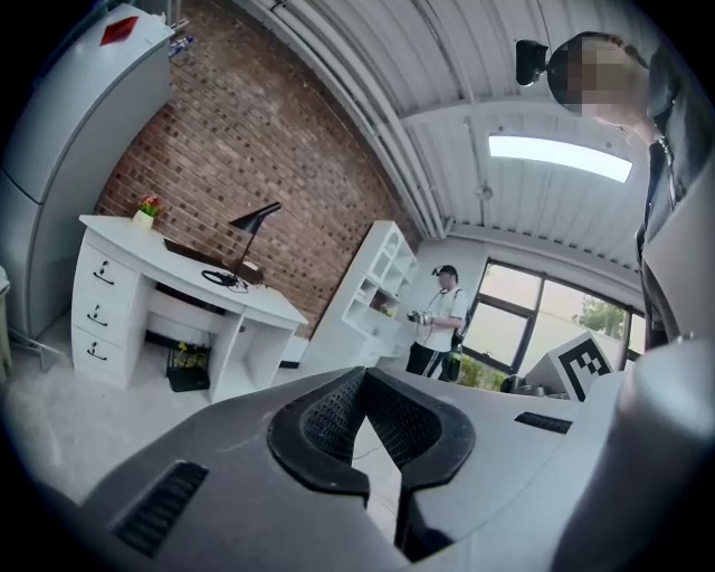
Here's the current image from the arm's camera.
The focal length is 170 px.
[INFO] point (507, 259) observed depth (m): 2.12
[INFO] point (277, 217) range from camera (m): 1.18
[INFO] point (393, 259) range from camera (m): 1.88
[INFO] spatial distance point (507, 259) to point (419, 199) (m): 1.68
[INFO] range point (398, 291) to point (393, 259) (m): 0.57
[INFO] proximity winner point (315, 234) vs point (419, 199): point (315, 234)
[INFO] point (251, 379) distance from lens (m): 1.00
